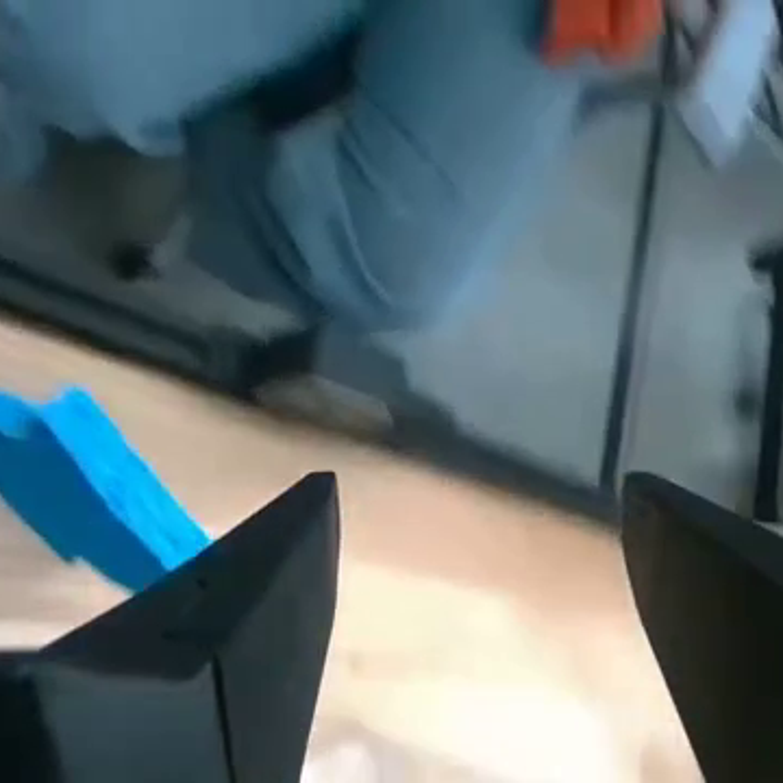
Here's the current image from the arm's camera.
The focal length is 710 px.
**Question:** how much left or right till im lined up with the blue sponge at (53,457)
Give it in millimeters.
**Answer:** Left: 96 mm.

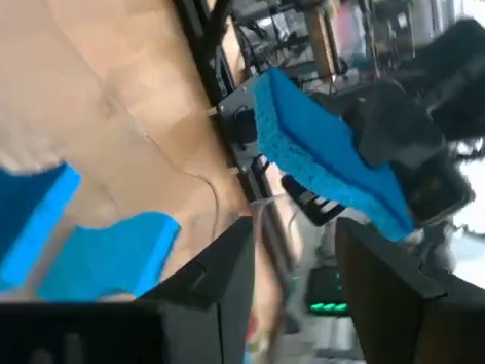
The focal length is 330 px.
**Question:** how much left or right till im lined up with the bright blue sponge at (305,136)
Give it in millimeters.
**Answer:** Right: 11 mm.

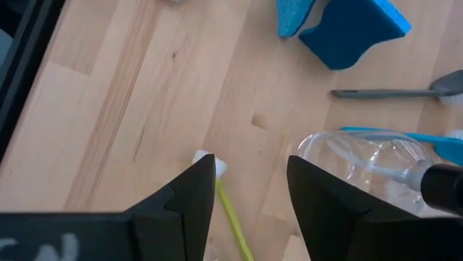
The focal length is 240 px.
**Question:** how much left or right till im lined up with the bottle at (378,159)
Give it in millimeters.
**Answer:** Right: 109 mm.

